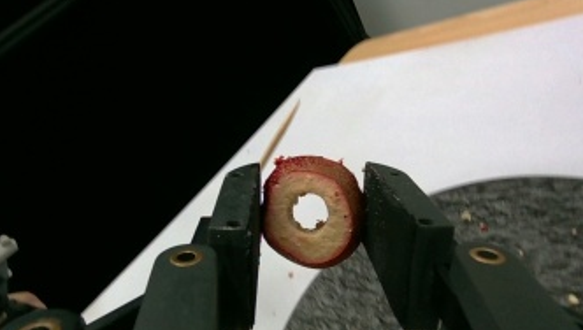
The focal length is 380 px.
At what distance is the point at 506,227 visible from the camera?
0.193 meters

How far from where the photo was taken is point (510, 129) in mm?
264

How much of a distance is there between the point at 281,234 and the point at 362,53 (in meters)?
0.521

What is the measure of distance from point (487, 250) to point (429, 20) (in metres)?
1.739

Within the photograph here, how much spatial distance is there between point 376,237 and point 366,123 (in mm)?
308

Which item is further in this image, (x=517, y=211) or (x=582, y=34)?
(x=582, y=34)

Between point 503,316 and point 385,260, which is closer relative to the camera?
point 503,316

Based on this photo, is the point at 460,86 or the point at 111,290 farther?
the point at 111,290

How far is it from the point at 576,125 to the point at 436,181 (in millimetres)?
86

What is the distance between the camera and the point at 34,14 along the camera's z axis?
1.029 metres

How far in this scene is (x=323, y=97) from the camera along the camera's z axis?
19.74 inches

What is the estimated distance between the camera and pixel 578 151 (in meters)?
0.220

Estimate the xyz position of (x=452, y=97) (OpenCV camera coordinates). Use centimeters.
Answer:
(13.8, -5.8, 33.2)

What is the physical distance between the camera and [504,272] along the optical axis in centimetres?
6.3

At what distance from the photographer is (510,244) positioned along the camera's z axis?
18.7 cm

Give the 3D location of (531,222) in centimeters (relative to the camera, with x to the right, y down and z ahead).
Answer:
(11.6, 2.8, 18.6)

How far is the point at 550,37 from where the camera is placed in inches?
12.30

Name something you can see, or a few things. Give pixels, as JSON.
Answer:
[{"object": "holed red slice", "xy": [313, 213]}]
